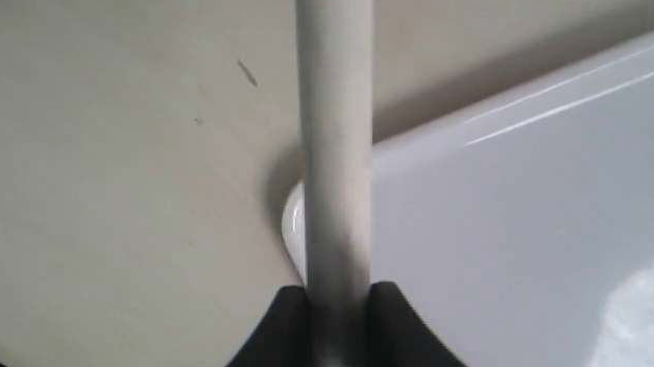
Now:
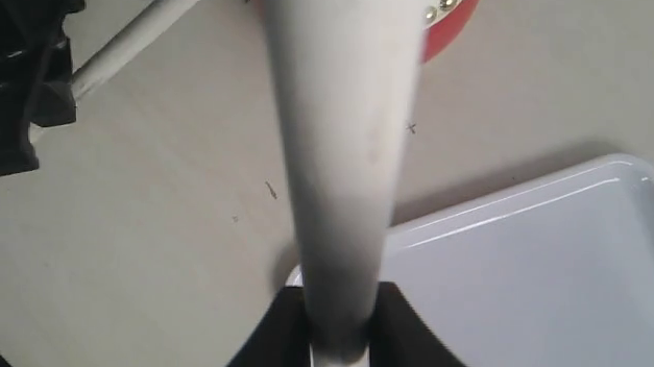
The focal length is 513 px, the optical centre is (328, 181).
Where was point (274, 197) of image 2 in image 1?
[254, 84]
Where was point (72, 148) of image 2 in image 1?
out of view
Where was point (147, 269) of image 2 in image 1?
[91, 200]
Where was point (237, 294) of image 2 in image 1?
[221, 226]
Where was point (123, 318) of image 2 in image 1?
[75, 264]
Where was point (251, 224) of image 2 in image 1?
[226, 128]
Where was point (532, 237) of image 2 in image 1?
out of view
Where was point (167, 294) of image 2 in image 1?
[125, 231]
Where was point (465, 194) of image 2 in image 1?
[560, 53]
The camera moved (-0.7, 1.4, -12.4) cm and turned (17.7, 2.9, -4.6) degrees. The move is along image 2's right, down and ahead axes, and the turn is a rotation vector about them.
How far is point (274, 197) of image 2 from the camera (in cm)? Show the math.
Same point in image 1: (254, 84)
Lens distortion: small
With the camera's turn undone = (254, 84) rotated by (-17.7, -2.9, 4.6) degrees = (230, 237)
Shift in x = 230 - 274 = -44 px
Pixels from centre = 230 - 328 = -98 px
Depth = (focal length · move right - pixels from centre · move ahead) / shift = (513 · (-0.7) - (-98) · (-12.4)) / (-44) = (-359.1 - 1215.2) / (-44) = -1574.3 / (-44) = 35.8 cm
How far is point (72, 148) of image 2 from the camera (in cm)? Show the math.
Same point in image 1: out of view, so can't triangulate
Depth by eye ≈ 36.3 cm
